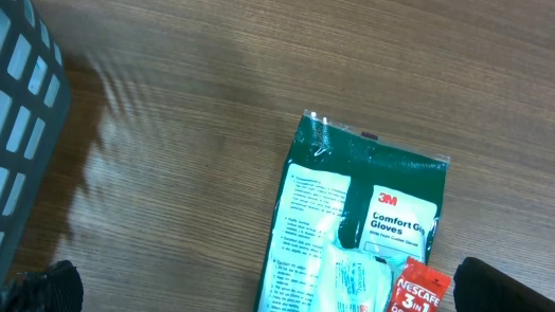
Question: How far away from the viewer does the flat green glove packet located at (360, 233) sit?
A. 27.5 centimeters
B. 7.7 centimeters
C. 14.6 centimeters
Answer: A

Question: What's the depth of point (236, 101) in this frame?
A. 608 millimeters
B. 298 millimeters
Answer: B

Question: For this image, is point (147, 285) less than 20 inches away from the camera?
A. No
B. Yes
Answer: B

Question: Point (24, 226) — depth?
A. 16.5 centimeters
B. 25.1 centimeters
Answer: B

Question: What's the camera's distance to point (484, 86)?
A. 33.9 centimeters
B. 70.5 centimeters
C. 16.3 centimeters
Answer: A

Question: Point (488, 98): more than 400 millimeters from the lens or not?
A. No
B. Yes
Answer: A

